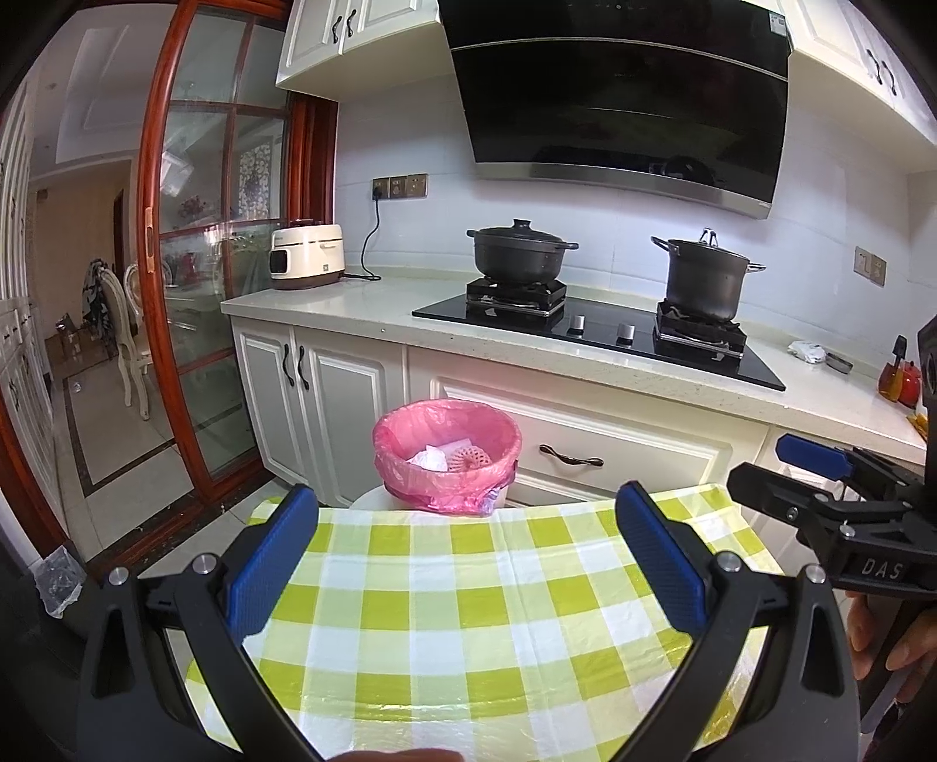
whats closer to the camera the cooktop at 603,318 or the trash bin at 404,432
trash bin
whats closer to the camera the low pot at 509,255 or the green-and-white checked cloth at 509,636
green-and-white checked cloth
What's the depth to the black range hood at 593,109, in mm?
691
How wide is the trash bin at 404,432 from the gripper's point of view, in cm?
22.0
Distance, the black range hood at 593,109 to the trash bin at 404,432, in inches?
36.0
